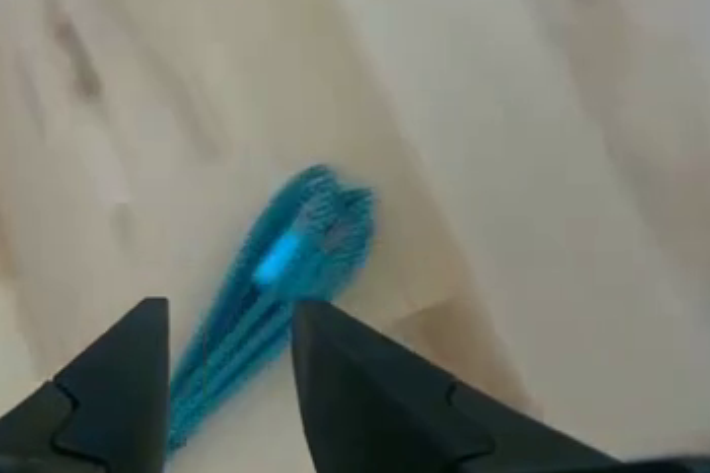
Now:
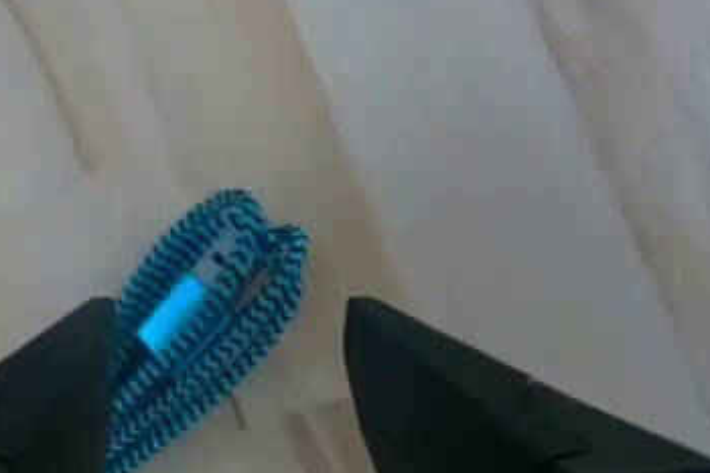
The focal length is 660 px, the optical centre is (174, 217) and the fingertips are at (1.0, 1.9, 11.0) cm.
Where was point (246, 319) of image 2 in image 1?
[335, 255]
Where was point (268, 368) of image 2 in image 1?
[357, 291]
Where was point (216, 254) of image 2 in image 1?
[307, 212]
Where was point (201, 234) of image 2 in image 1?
[294, 199]
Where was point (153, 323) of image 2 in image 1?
[264, 266]
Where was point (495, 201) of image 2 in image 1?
[521, 159]
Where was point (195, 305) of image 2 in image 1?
[294, 250]
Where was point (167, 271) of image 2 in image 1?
[272, 226]
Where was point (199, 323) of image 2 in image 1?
[299, 263]
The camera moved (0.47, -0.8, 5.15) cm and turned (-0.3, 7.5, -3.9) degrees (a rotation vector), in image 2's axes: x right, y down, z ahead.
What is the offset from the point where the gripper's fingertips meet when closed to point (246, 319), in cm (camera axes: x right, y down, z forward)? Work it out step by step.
Match in image 1: (335, 255)
Lens distortion: small
Corrected for the turn = (335, 255) rotated by (0.3, -7.5, 3.9) degrees = (243, 258)
Parallax in y = 258 − 319 = -61 px
Pixels from centre = 258 − 217 = 41 px
Depth = (focal length × move down − pixels from centre × move ahead) ÷ parallax = (660 × (-0.8) − 41 × 5.15) ÷ (-61) = (-528 − 211.15) ÷ (-61) = -739.15 ÷ (-61) = 12.1 cm
Right of the camera = (x − centre x) × depth ÷ focal length = (246 − 174) × 12.1 ÷ 660 = 1.3 cm
Down from the camera = (y − centre y) × depth ÷ focal length = (319 − 217) × 12.1 ÷ 660 = 1.9 cm
From the fingertips = (right, down, depth) − fingertips = (1.3, 1.9, 12.1) − (1.0, 1.9, 11.0) = (0.3, 0.0, 1.1) cm
Is that point where the fingertips would close? maybe
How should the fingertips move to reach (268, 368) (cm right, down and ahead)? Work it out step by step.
Match in image 1: (357, 291)
Lens distortion: small
Corrected for the turn = (357, 291) rotated by (0.3, -7.5, 3.9) degrees = (262, 295)
Parallax in y = 295 − 368 = -73 px
Pixels from centre = 295 − 217 = 78 px
Depth = (focal length × move down − pixels from centre × move ahead) ÷ parallax = (660 × (-0.8) − 78 × 5.15) ÷ (-73) = (-528 − 401.7) ÷ (-73) = -929.7 ÷ (-73) = 12.7 cm
Right of the camera = (x − centre x) × depth ÷ focal length = (268 − 174) × 12.7 ÷ 660 = 1.8 cm
Down from the camera = (y − centre y) × depth ÷ focal length = (368 − 217) × 12.7 ÷ 660 = 2.9 cm
From the fingertips = (right, down, depth) − fingertips = (1.8, 2.9, 12.7) − (1.0, 1.9, 11.0) = (0.8, 1.0, 1.7) cm
Is that point where the fingertips would close? maybe
